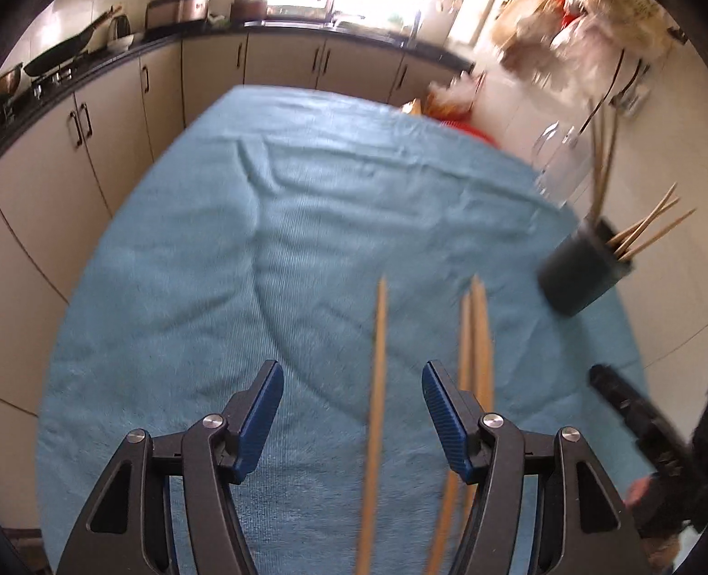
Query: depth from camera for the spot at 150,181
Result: roughly 20.7 centimeters
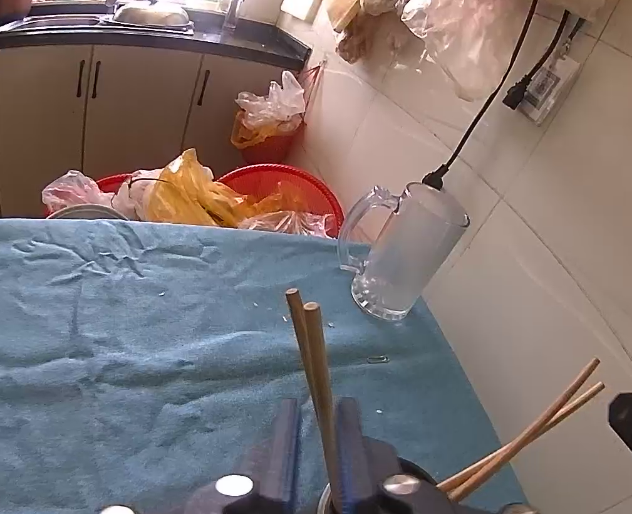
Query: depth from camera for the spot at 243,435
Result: roughly 27.6 centimeters
